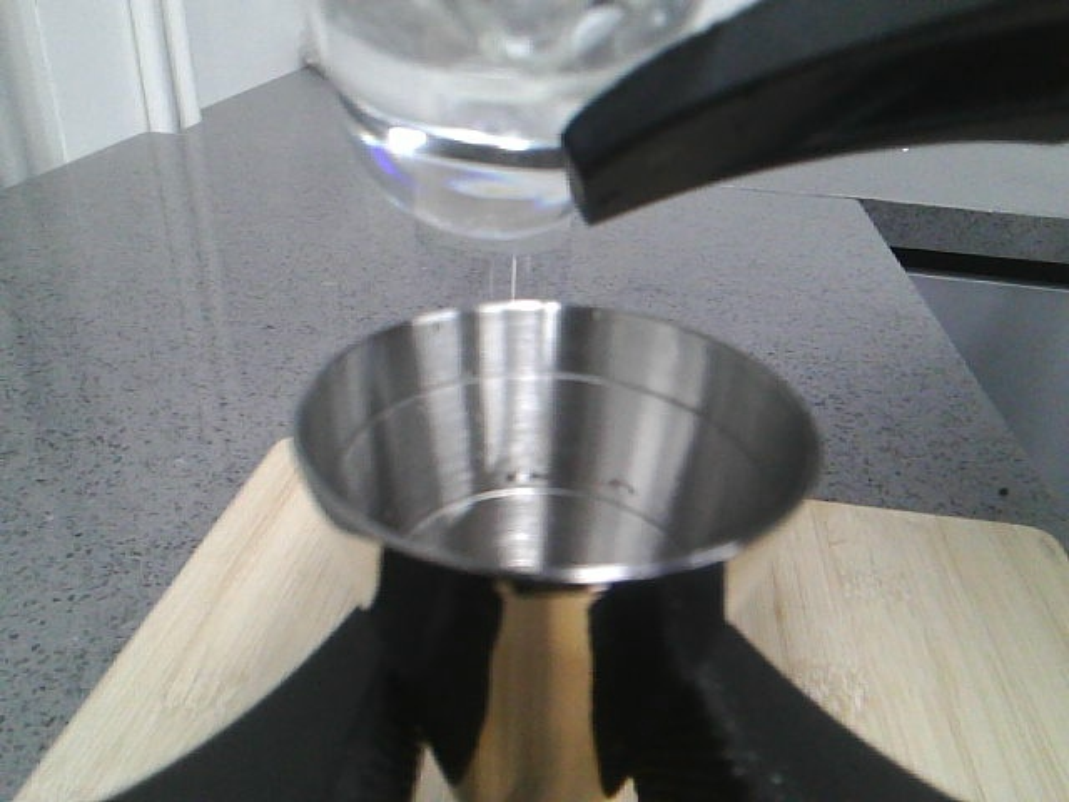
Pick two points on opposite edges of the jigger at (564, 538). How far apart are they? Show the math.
Actual size ≈ 4.2 cm
Opposite edges: (372, 618), (815, 435)
Size in pixels = √((815 − 372)² + (618 − 435)²) = 479 px
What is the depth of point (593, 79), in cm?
11.8
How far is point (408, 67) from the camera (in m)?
0.11
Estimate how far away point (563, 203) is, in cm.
11.7
